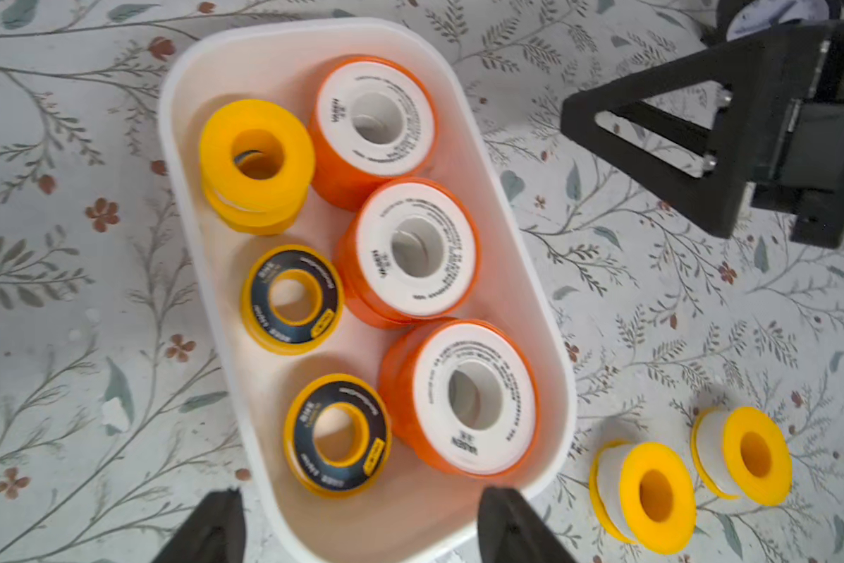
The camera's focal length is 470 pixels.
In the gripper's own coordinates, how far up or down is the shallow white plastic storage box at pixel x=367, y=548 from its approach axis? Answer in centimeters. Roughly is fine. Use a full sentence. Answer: For the arm to point straight at the shallow white plastic storage box at pixel x=367, y=548, its up/down shift in the gripper's own frame is 11 cm down.
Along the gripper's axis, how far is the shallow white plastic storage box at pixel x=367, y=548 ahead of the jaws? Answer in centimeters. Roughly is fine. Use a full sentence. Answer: The shallow white plastic storage box at pixel x=367, y=548 lies ahead of the gripper tips, along the gripper axis, by 7 cm.
